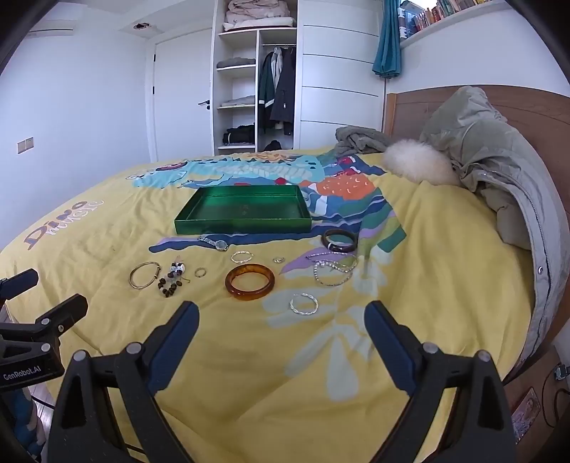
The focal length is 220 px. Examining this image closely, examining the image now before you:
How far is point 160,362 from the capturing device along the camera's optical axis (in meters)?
0.062

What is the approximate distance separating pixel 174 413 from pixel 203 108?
8.608 feet

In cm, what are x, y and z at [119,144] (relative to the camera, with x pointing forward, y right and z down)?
(174.9, -179.8, -105.7)

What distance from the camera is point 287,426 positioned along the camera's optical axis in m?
0.163

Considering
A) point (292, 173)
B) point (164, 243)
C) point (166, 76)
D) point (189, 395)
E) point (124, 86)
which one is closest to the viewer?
point (189, 395)

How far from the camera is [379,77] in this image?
1280 mm

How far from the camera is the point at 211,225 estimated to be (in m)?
0.447

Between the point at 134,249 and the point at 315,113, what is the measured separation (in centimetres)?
163.9

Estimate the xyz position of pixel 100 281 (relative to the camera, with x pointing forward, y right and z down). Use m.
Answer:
(0.311, -0.353, 0.080)

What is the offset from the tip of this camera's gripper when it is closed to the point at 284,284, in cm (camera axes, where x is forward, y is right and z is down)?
(19.9, 0.2, 3.2)

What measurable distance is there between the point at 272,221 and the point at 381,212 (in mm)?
239

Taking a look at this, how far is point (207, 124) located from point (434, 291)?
101.34 inches

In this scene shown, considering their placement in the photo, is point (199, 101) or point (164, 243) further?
point (199, 101)

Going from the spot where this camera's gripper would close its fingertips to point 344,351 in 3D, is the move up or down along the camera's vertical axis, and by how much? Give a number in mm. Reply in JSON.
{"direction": "down", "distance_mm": 94}

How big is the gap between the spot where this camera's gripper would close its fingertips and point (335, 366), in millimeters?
146

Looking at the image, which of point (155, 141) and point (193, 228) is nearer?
point (193, 228)

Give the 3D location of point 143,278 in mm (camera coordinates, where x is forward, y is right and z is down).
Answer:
(339, -255, 70)

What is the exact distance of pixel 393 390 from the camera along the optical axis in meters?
0.172

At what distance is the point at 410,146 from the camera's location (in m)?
0.518

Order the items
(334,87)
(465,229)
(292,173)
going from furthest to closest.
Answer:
(334,87)
(292,173)
(465,229)

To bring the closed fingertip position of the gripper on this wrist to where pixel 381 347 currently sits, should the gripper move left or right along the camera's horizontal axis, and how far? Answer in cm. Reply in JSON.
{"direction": "right", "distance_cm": 4.3}

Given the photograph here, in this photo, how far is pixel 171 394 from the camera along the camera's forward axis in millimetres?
177

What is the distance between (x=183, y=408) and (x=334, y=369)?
17.5 centimetres

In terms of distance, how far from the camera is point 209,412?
6.73 inches

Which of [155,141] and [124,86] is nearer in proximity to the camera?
[124,86]

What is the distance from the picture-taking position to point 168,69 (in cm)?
174.4

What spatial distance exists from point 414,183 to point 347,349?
18.17 inches
